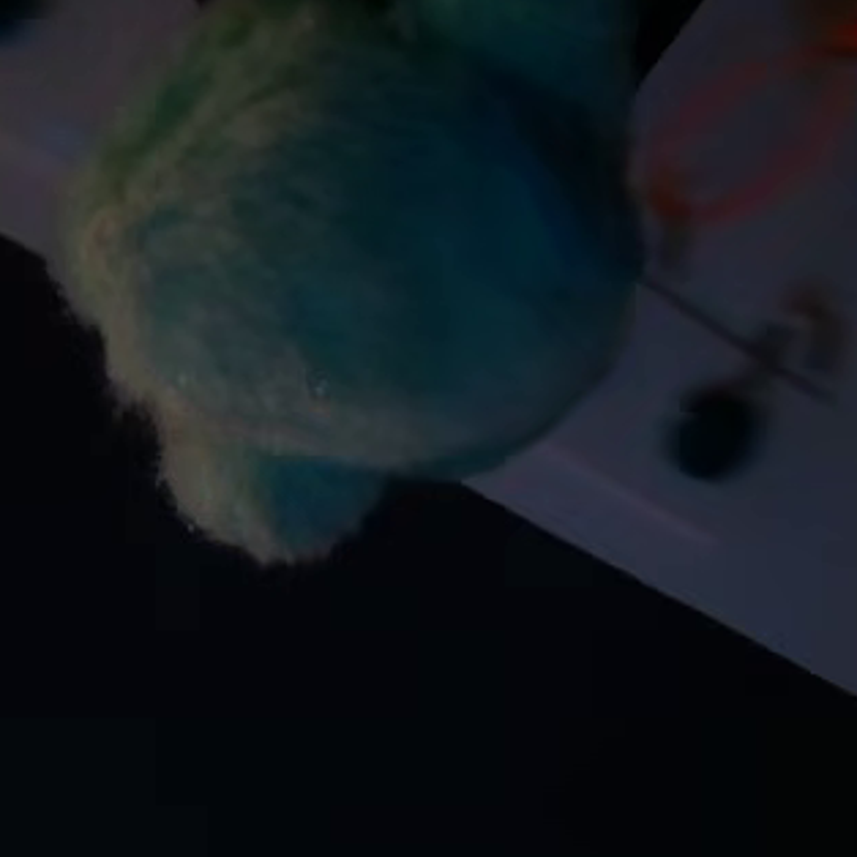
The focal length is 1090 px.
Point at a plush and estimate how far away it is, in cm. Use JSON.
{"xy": [350, 241], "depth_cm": 6.1}
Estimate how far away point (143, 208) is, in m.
0.065
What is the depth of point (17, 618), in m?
0.251
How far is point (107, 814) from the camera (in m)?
0.273
